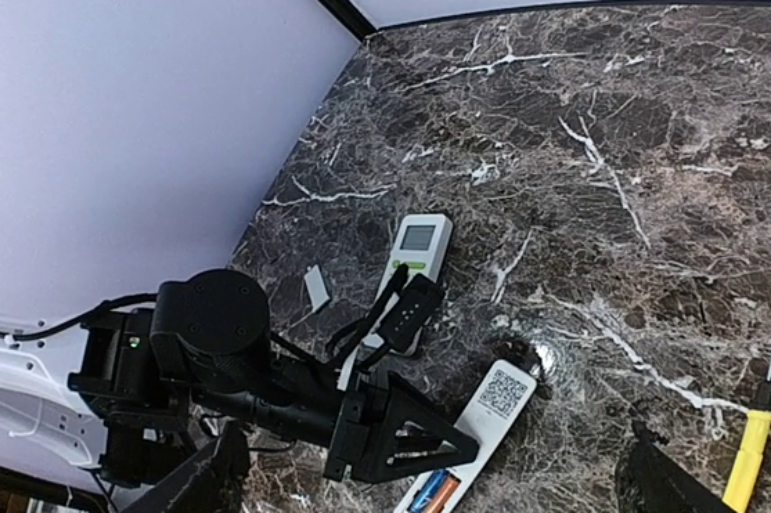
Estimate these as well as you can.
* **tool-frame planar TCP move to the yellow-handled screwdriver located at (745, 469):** right by 18.3 centimeters; down by 13.0 centimeters
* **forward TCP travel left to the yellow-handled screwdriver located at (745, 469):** 6.7 centimeters
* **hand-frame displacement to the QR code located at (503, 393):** right by 5.1 centimeters; down by 16.0 centimeters; forward by 17.9 centimeters
